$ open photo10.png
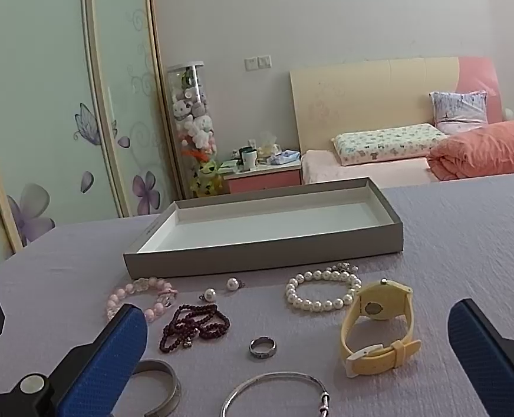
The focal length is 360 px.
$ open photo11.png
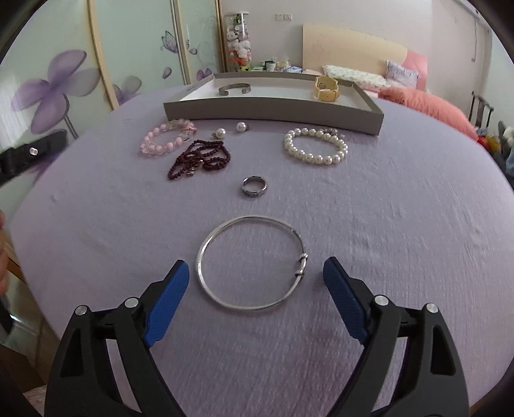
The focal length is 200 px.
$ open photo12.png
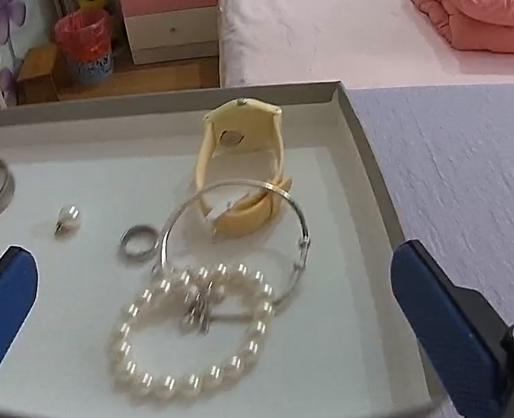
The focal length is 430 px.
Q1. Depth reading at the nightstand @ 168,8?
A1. 167.5 cm

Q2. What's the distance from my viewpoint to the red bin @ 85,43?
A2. 161.9 cm

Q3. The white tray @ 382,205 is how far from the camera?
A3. 20.3 cm

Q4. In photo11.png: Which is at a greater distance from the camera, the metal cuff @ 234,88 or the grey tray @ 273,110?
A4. The metal cuff

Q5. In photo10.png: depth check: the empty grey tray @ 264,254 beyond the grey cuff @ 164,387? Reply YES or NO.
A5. YES

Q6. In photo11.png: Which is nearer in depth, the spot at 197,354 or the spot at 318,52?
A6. The spot at 197,354

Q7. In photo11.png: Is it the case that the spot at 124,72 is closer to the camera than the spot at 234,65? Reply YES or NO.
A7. YES

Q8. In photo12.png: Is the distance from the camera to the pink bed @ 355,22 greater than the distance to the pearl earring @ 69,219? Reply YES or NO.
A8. YES

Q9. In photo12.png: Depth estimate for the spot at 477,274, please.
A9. 20.0 cm

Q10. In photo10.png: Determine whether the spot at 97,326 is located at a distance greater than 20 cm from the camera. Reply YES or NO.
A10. YES

